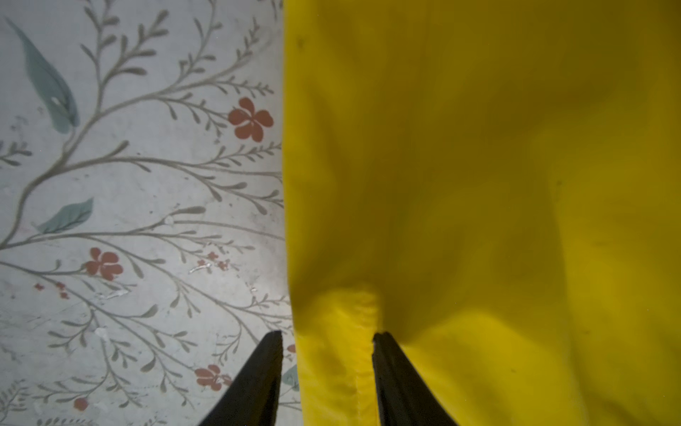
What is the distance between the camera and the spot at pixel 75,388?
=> 13.4 centimeters
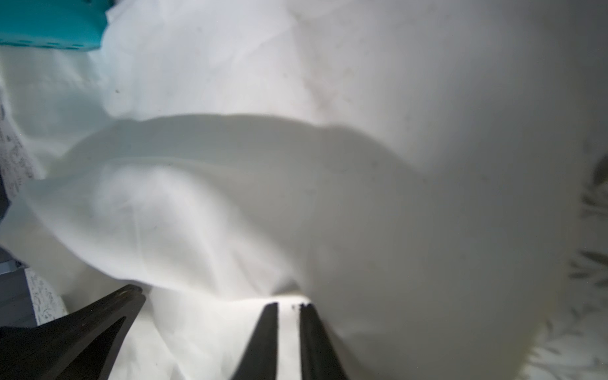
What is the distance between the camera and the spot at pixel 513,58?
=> 6.9 centimeters
